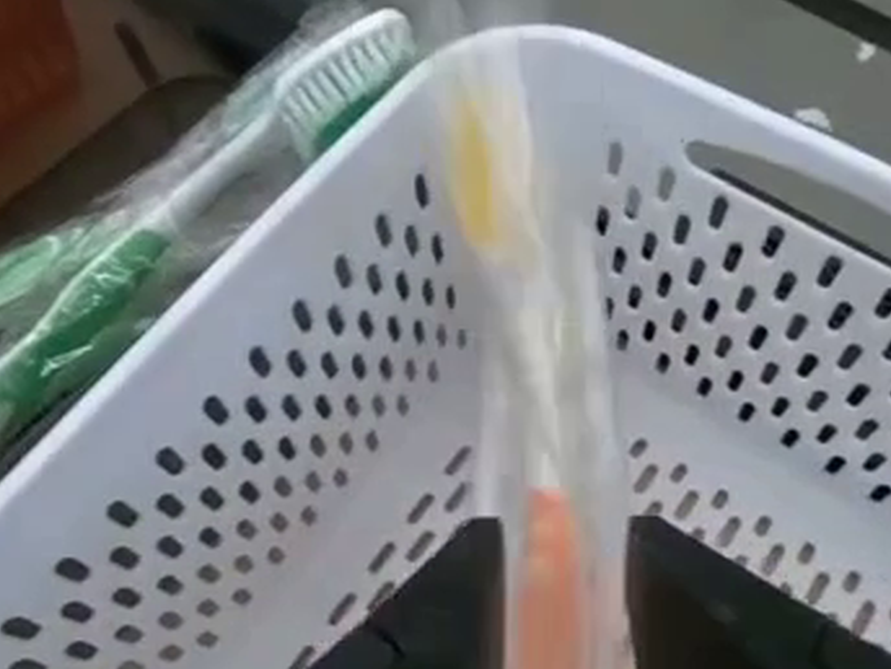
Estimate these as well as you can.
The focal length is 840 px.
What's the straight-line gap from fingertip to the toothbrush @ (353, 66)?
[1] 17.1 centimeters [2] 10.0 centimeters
[2] 10.0 centimeters
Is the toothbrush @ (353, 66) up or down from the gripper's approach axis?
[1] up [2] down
[1] up
